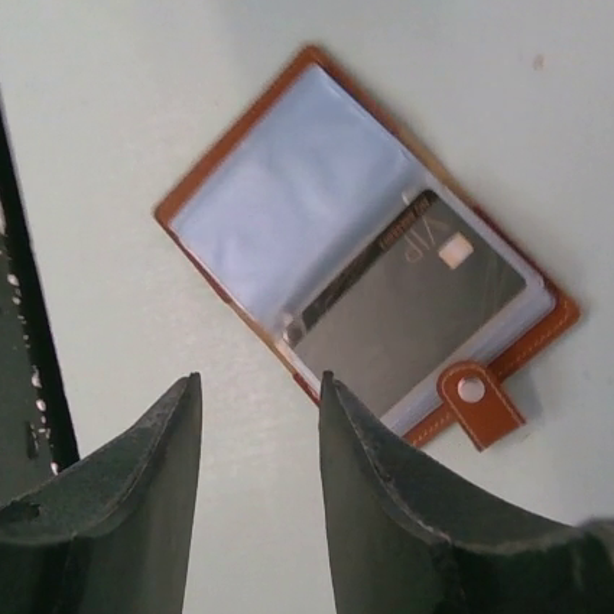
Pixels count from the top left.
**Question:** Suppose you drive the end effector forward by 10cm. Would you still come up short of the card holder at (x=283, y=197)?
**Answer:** Yep

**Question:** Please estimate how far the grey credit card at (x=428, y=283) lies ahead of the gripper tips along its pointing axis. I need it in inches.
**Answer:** Approximately 3.1in

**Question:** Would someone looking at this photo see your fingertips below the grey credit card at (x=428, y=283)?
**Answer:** Yep

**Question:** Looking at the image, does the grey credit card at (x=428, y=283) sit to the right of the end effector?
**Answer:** Yep

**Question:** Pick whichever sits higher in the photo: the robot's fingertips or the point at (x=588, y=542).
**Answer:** The robot's fingertips

